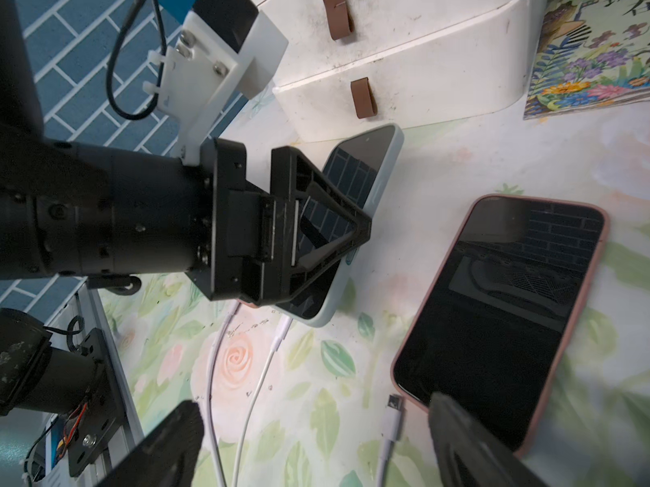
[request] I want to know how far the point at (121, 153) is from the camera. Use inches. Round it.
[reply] Roughly 4 in.
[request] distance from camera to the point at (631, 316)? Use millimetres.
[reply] The point at (631, 316) sits about 150 mm away.
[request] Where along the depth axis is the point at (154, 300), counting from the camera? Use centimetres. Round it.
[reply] Roughly 39 cm.
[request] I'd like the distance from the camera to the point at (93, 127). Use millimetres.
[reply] Maybe 523 mm.
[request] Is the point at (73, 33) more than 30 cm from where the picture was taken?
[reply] Yep.
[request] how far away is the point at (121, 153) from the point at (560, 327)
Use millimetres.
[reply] It's about 225 mm.
